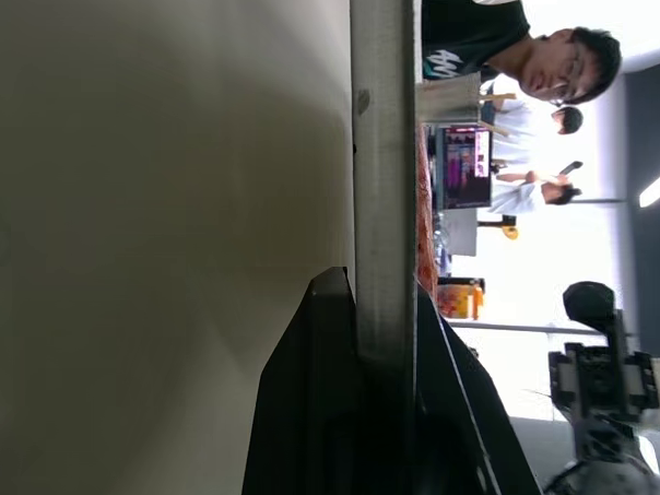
Q: Tell me whether the surface at (444, 342) is closer to the camera than the surface at (231, 7). Answer yes or no.
A: Yes.
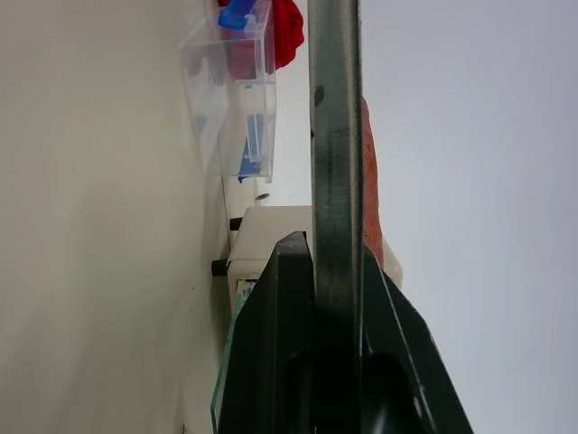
Q: Tell me whether the surface at (301, 238) is closer to the camera than the surface at (326, 152). Answer yes or no.
A: No.
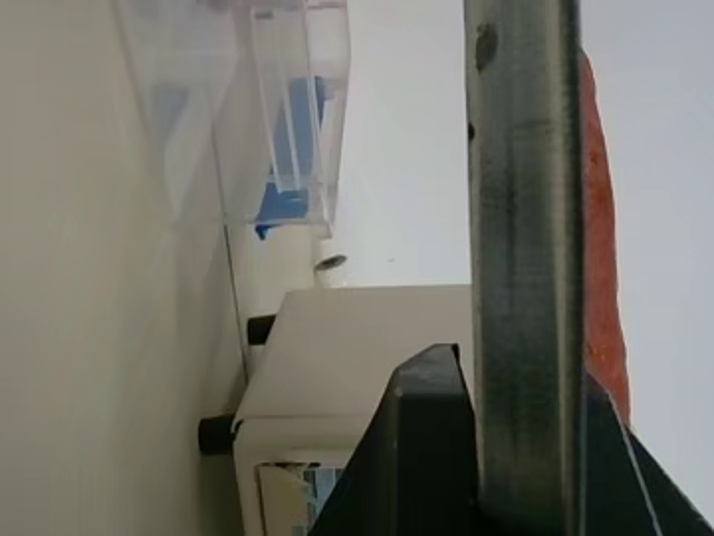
Q: Tell me whether the surface at (409, 499) is closer to the camera than the surface at (282, 523). Answer yes or no.
A: Yes.
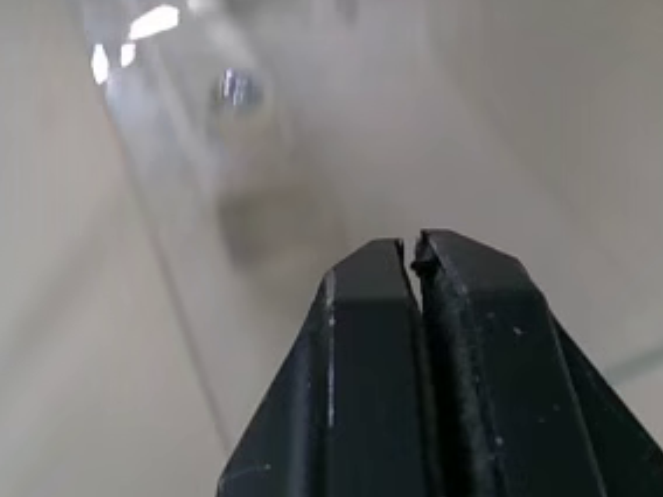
Q: Tell me whether the surface at (253, 458) is closer to the camera than the surface at (85, 395). Answer yes or no.
A: Yes.
